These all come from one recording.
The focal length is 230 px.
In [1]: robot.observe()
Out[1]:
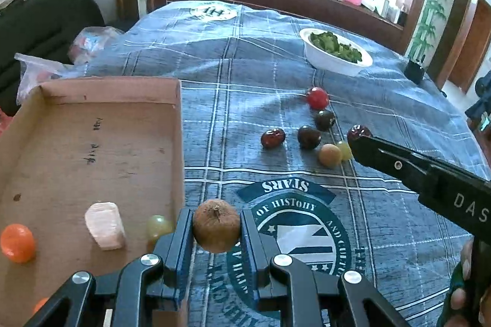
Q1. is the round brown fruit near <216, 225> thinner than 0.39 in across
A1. No.

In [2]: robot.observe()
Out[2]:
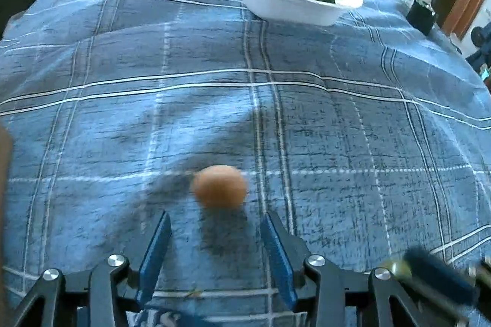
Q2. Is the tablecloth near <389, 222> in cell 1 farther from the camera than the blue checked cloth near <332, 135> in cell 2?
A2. Yes.

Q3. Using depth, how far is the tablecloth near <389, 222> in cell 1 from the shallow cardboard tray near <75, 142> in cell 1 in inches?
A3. Approximately 14.3 in.

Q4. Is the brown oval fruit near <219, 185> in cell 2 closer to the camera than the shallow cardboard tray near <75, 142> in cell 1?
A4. Yes.

